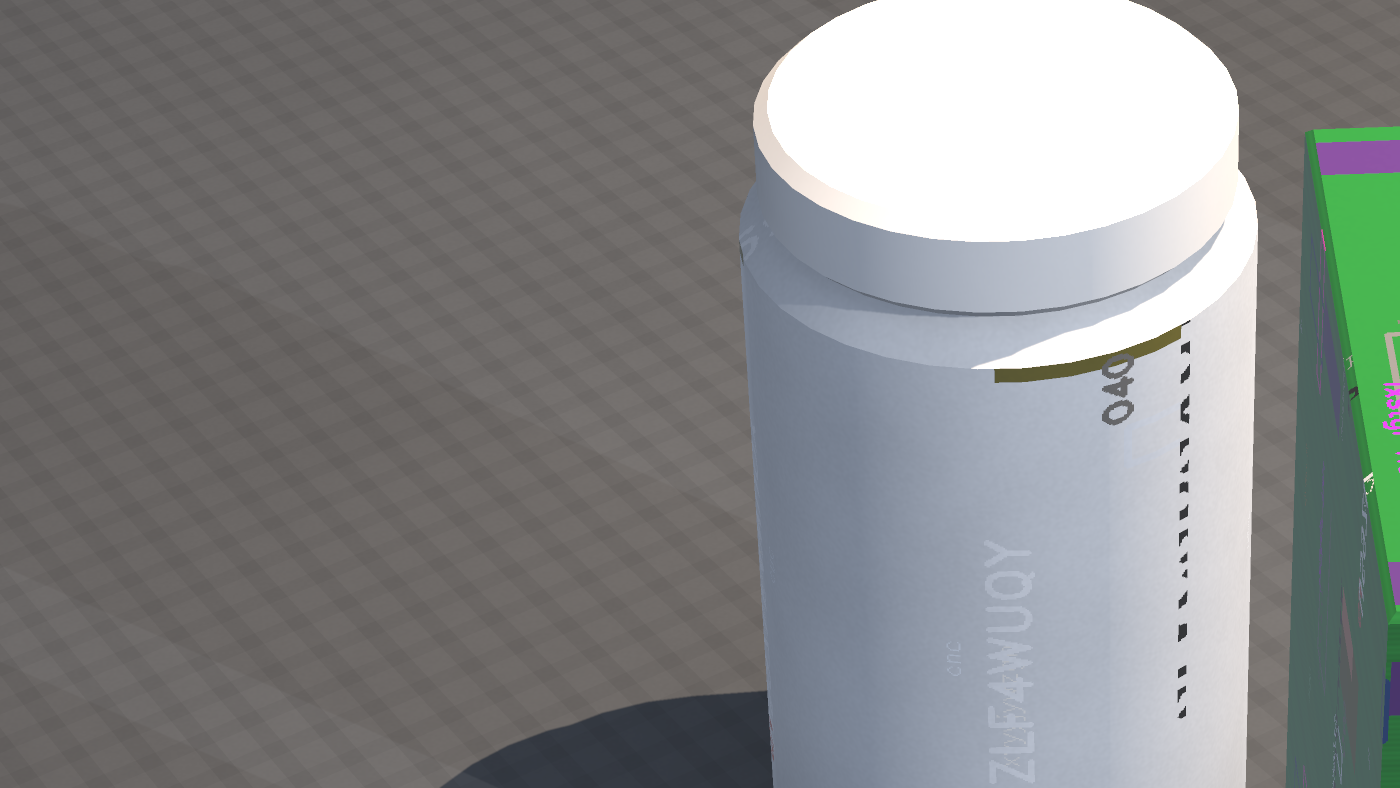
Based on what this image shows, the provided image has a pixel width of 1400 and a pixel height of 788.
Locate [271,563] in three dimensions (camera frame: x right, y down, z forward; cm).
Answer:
(-7.2, 2.8, 70.8)

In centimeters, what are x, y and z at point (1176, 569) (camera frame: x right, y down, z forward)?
(6.5, 2.4, 58.2)

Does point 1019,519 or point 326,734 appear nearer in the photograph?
point 1019,519

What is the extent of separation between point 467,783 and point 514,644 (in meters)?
0.034

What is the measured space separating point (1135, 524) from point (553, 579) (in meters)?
0.153

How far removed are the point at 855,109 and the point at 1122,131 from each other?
3.6 cm

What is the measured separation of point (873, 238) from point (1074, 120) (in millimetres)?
34

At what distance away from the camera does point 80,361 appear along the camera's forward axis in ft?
2.493

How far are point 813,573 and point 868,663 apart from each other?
1.5 centimetres

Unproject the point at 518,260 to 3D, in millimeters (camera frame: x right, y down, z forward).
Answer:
(-33, -24, 778)

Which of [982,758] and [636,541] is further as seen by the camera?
[636,541]

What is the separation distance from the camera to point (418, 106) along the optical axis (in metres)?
0.824

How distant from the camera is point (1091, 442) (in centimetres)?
56.1

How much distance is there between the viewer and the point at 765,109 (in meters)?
0.571

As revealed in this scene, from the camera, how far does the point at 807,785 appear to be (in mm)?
616

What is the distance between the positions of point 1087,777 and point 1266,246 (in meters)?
0.197

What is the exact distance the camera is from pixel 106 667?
2.257 ft

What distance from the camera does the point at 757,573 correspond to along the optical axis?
69.8 centimetres

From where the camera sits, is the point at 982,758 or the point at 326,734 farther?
the point at 326,734

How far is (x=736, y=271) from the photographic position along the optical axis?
77.1 cm

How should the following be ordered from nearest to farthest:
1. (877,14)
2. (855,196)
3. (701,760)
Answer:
(855,196) < (877,14) < (701,760)

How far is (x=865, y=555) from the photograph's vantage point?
1.897ft

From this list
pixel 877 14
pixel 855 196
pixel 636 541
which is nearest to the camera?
pixel 855 196
